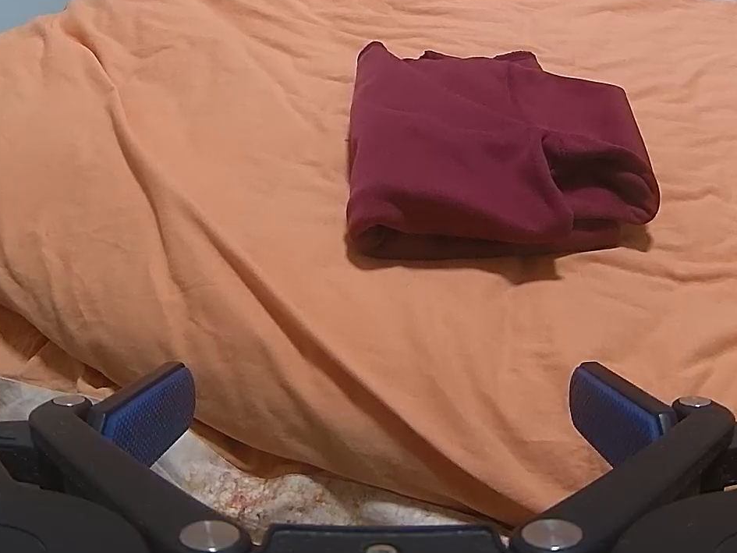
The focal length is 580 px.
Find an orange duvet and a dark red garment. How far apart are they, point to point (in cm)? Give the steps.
Orange duvet: at (142, 174), depth ≈ 46.1 cm
Dark red garment: at (485, 158), depth ≈ 44.4 cm
Offset across the image ≈ 28.3 cm
Depth offset = 46.1 − 44.4 = 1.7 cm
Straight-line distance = √(offset across the image² + depth offset²) = √(28.3² + 1.7²) = 28.4 cm
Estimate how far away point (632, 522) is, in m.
0.06
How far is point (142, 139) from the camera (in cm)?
51.4
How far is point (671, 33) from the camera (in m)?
0.74
